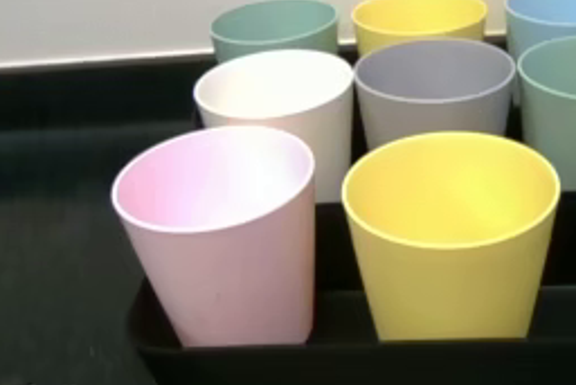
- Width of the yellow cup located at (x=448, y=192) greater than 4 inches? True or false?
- False
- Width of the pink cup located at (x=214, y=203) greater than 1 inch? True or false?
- True
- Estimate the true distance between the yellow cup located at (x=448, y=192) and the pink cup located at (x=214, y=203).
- Around 3.7 inches
